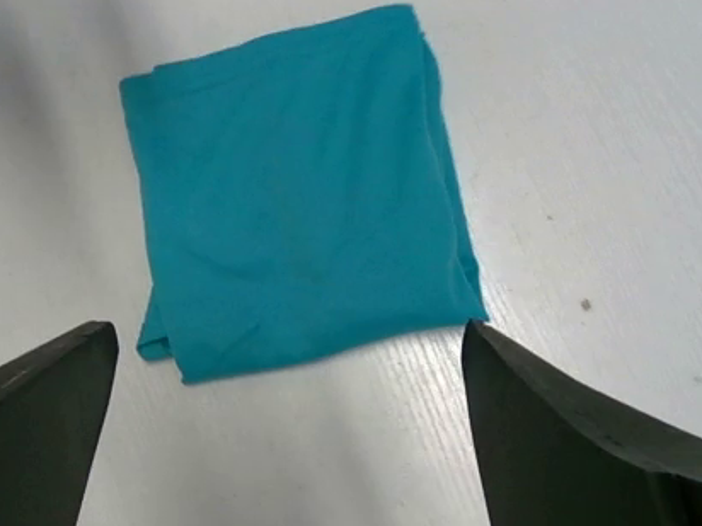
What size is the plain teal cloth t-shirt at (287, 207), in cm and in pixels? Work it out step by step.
Actual size ≈ 19.6 cm
Edge pixels: (253, 42), (318, 357)
Size in the image = √((318 − 253)² + (357 − 42)²) = 322 px
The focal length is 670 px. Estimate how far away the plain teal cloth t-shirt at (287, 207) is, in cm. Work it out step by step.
Distance from the camera = focal length × actual size / size in the image = 670 × 19.6 / 322 = 40.8 cm
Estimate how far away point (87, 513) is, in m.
0.396
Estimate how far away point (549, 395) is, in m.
0.100
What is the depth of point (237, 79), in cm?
40.8
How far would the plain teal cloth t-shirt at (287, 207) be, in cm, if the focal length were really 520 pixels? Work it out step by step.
Distance from the camera = focal length × actual size / size in the image = 520 × 19.6 / 322 = 31.7 cm
